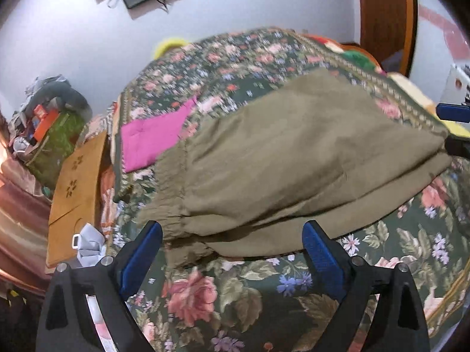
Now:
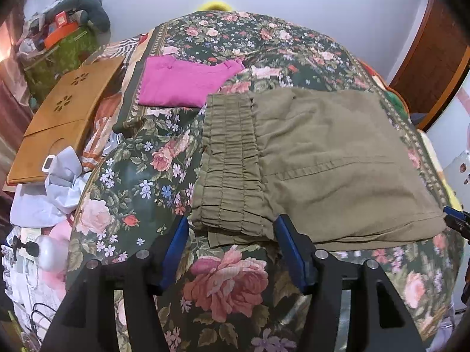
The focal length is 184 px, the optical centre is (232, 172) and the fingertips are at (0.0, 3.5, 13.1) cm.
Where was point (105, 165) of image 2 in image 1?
[114, 231]
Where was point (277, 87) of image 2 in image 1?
[220, 115]
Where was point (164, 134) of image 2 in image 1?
[151, 192]
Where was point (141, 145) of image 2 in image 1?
[135, 207]
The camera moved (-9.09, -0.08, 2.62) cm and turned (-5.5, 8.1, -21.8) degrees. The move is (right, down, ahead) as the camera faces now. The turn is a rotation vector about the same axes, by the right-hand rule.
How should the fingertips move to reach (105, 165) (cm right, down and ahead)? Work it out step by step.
Same point in image 1: (114, 231)
Lens distortion: too large to triangulate
Estimated depth: about 21.8 cm
Right of the camera: about -18.3 cm
Down from the camera: about -1.0 cm
Offset = (right, down, depth) - fingertips = (-18.3, -1.0, 21.8) - (0.0, 3.5, 13.1) = (-18.3, -4.5, 8.7) cm
Would closing now pinch that exact spot? no
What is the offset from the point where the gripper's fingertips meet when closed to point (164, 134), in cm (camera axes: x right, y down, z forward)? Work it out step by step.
Same point in image 1: (151, 192)
Lens distortion: too large to triangulate
Estimated depth: about 29.7 cm
Right of the camera: about -11.7 cm
Down from the camera: about -6.4 cm
Offset = (right, down, depth) - fingertips = (-11.7, -6.4, 29.7) - (0.0, 3.5, 13.1) = (-11.7, -9.9, 16.6) cm
Would closing now pinch that exact spot? no
